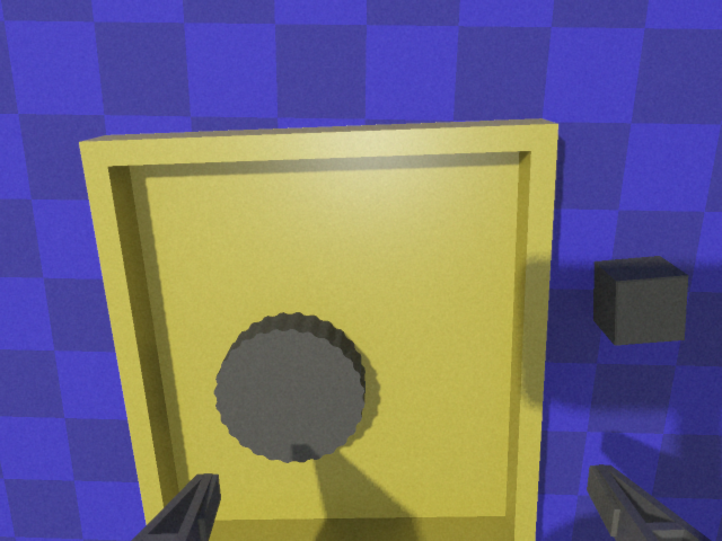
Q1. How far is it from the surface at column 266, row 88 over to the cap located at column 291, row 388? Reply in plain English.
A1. ~93 millimetres

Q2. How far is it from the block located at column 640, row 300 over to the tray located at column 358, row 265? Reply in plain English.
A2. ~85 millimetres

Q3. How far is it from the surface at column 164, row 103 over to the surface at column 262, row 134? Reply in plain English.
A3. ~38 millimetres

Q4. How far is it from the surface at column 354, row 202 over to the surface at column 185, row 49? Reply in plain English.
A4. ~67 millimetres

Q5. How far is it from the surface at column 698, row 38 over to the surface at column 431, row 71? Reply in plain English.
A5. ~77 millimetres

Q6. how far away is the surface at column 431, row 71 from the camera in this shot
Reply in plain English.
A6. Maybe 185 millimetres.

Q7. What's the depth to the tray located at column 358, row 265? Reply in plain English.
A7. Approximately 201 millimetres.

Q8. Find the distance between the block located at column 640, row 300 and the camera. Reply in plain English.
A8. Estimated at 183 millimetres.

